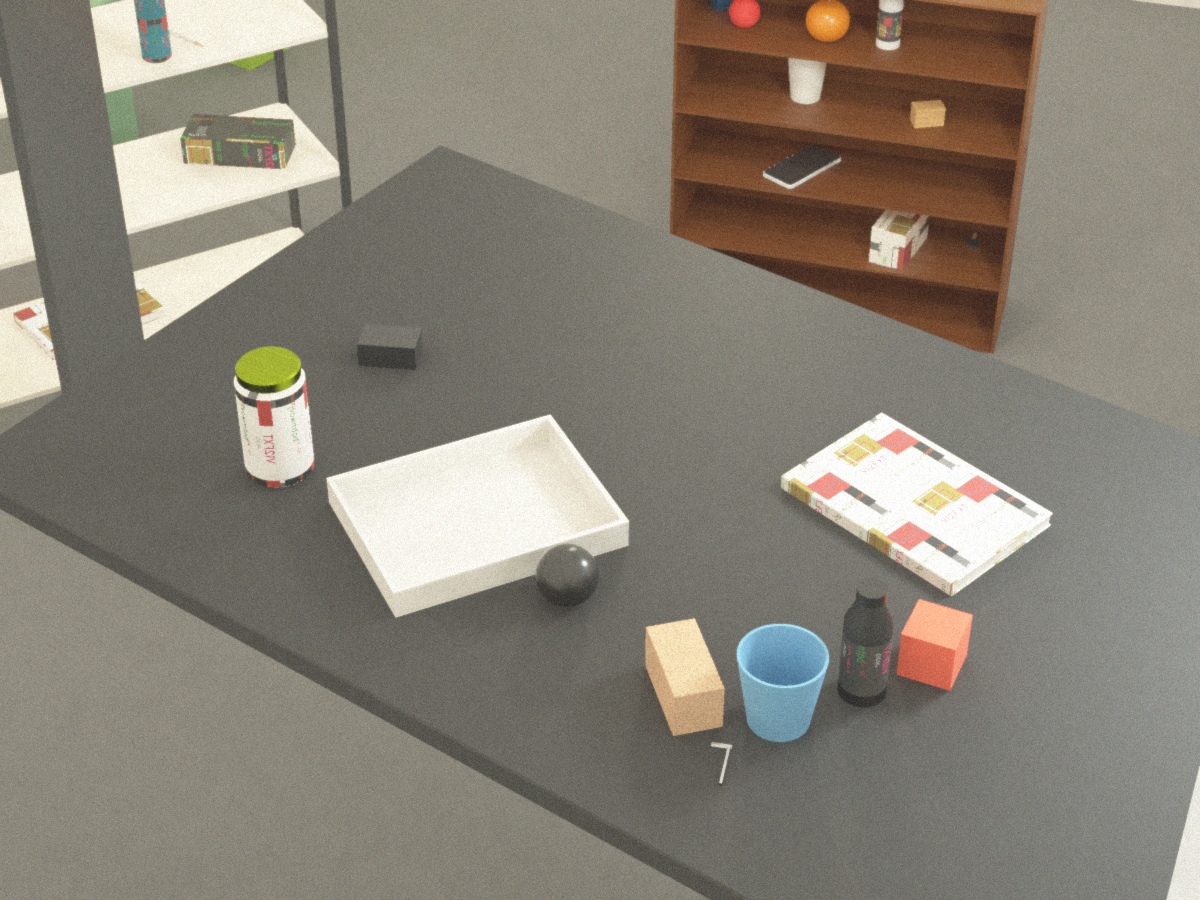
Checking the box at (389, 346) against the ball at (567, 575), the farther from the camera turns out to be the box.
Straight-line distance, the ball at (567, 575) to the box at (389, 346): 0.49 meters.
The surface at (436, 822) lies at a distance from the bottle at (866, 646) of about 1.27 meters.
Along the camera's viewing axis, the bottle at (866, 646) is 2.12 meters out.
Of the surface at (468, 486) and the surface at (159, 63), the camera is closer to the surface at (468, 486).
